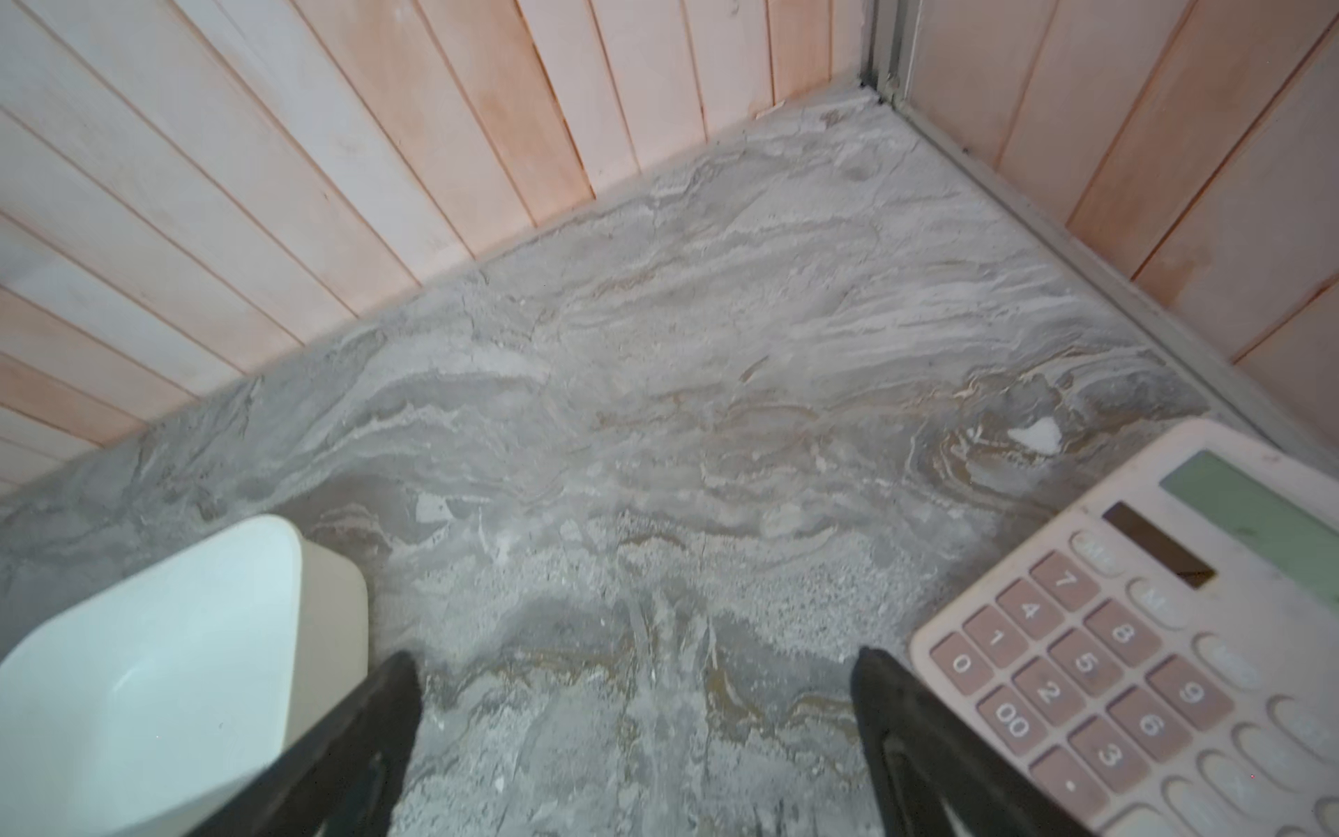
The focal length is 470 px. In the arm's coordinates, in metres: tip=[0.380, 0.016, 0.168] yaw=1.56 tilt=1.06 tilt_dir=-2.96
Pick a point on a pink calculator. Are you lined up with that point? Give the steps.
Pink calculator: pixel (1137, 655)
Where the gripper would land if lowered straight down: (753, 710)
Offset right in the picture ≈ 0.144 m
Offset up in the picture ≈ 0.016 m
Picture right, in the arm's axes = (cos(yaw), sin(yaw)) = (cos(1.56), sin(1.56)) = (0.011, 1.000)
Picture up, in the arm's axes = (-sin(yaw), cos(yaw)) = (-1.000, 0.011)
Move = offset right × picture right + offset up × picture up = 0.144 × (0.011, 1.000) + 0.016 × (-1.000, 0.011) = (-0.014, 0.144) m
Target = tip + move = (0.380, 0.016) + (-0.014, 0.144) = (0.366, 0.160) m
Distance to move = √((-0.014)² + 0.144²) = 0.145 m
Lined up (within 0.02 m)? 0.145 ≥ 0.02, so no
